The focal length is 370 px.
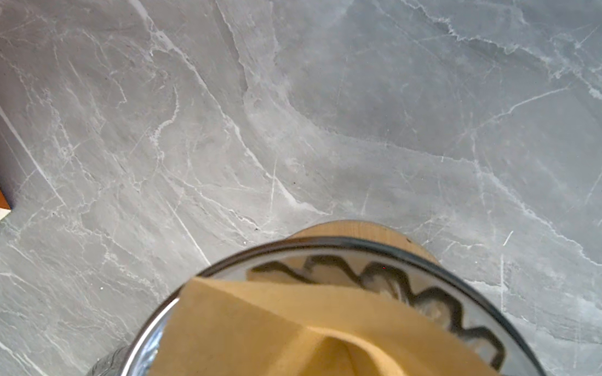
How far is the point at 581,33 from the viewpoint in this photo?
0.246 m

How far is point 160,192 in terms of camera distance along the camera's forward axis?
29.0cm

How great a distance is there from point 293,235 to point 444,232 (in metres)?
0.110

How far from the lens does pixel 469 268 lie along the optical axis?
0.819 feet

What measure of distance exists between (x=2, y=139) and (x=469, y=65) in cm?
34.7

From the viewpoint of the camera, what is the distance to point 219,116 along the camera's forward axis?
0.285 meters

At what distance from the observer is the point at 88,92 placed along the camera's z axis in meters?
0.302

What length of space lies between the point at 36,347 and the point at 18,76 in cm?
19.2

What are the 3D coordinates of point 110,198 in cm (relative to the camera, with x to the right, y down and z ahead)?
(-14.0, 0.9, 29.6)

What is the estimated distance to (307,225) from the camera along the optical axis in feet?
0.887

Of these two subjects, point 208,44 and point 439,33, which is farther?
point 208,44

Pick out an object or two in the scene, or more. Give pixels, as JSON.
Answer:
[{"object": "glass dripper", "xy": [457, 312]}]

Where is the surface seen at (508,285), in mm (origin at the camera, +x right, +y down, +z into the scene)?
(150, 66, 244)

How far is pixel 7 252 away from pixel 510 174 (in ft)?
1.244

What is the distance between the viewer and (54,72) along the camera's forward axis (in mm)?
307

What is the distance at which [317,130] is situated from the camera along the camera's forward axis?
0.895ft

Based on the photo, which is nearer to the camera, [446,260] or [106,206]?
[446,260]
